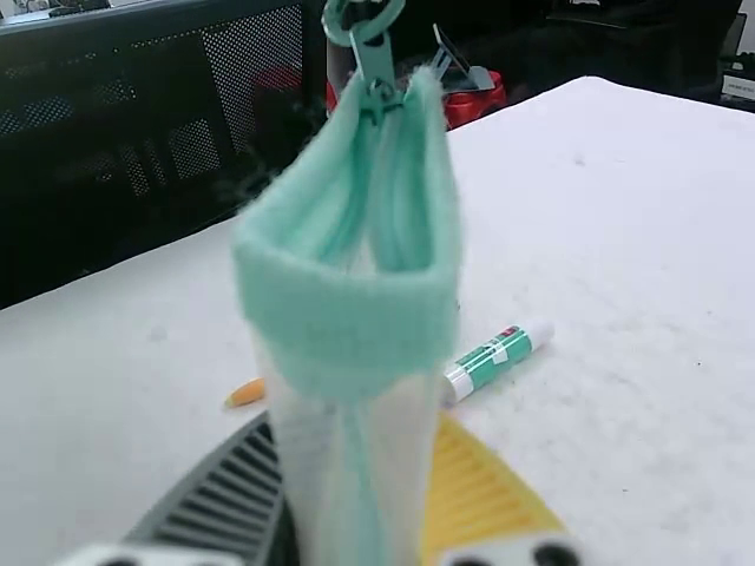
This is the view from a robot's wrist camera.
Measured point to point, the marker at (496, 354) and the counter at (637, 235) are 18 centimeters apart.
